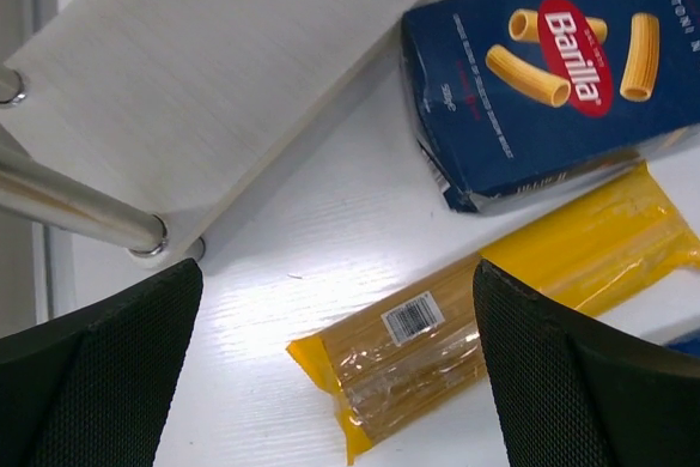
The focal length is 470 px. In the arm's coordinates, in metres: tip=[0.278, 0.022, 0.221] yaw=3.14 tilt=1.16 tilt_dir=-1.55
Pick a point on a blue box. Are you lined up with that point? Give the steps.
Blue box: pixel (568, 66)
Where the gripper would land, going straight down: (363, 310)
Offset right in the image ≈ 0.140 m
Offset up in the image ≈ 0.154 m
Image right, in the arm's axes = (cos(yaw), sin(yaw)) = (cos(3.14), sin(3.14)) = (-1.000, 0.002)
Image up, in the arm's axes = (-sin(yaw), cos(yaw)) = (-0.002, -1.000)
Move = offset right × image right + offset up × image up = 0.140 × (-1.000, 0.002) + 0.154 × (-0.002, -1.000) = (-0.140, -0.154) m
Target = tip + move = (0.278, 0.022) + (-0.140, -0.154) = (0.138, -0.132) m
Length of the move = √((-0.140)² + (-0.154)²) = 0.208 m
Lined up (within 0.02 m)? 0.208 ≥ 0.02, so no
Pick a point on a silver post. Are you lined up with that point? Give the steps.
Silver post: pixel (66, 204)
Where the gripper would land, going straight down: (363, 310)
Offset right in the image ≈ -0.126 m
Offset up in the image ≈ 0.036 m
Image right, in the arm's axes = (cos(yaw), sin(yaw)) = (cos(3.14), sin(3.14)) = (-1.000, 0.002)
Image up, in the arm's axes = (-sin(yaw), cos(yaw)) = (-0.002, -1.000)
Move = offset right × image right + offset up × image up = -0.126 × (-1.000, 0.002) + 0.036 × (-0.002, -1.000) = (0.126, -0.036) m
Target = tip + move = (0.278, 0.022) + (0.126, -0.036) = (0.404, -0.014) m
Length of the move = √(0.126² + (-0.036)²) = 0.131 m
Lined up (within 0.02 m)? 0.131 ≥ 0.02, so no
